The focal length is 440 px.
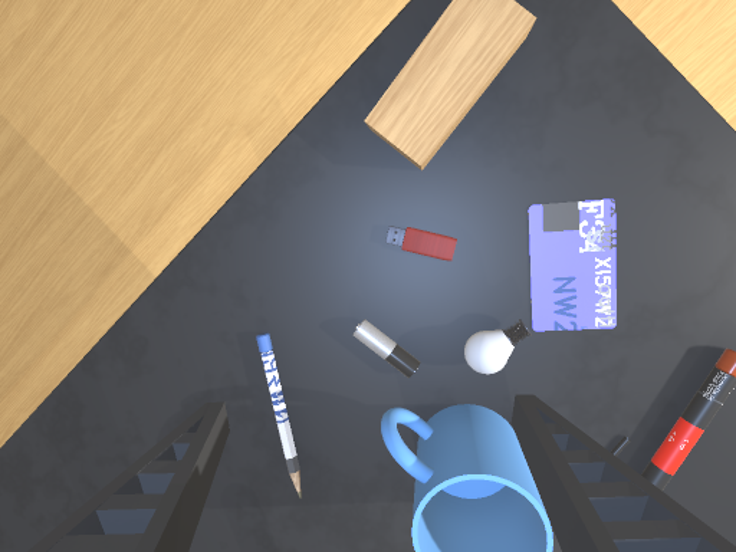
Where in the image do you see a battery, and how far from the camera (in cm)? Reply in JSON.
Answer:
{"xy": [387, 348], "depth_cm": 30.8}

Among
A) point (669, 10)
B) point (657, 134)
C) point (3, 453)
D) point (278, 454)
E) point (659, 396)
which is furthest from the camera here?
point (669, 10)

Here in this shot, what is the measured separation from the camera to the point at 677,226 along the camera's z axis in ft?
0.931

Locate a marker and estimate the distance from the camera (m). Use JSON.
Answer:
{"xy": [693, 421], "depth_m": 0.286}

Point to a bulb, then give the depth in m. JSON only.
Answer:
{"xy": [493, 348], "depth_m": 0.285}

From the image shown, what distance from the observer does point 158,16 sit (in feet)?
4.155

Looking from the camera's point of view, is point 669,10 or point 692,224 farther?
point 669,10

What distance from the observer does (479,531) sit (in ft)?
0.954

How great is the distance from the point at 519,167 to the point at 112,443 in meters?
0.383

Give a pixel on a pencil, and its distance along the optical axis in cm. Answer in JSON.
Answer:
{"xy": [279, 408], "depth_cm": 33.1}

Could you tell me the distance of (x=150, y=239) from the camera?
4.473ft

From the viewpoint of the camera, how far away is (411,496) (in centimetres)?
33.5

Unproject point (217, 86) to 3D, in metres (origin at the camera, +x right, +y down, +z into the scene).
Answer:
(-0.431, -0.542, 1.269)

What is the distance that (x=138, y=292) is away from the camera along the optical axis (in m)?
1.393

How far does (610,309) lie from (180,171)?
1296 millimetres

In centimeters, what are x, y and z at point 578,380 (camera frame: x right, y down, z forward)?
(14.5, 7.2, 30.6)

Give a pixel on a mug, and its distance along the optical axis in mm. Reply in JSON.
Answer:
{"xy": [469, 503], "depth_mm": 319}

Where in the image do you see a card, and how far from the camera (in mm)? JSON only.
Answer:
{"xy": [572, 265], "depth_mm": 295}

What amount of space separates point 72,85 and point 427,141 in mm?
1491

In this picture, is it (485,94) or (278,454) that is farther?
(278,454)

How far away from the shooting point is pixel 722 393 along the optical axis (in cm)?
28.0

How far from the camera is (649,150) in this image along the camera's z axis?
28.0 cm

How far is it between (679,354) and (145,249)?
4.610ft
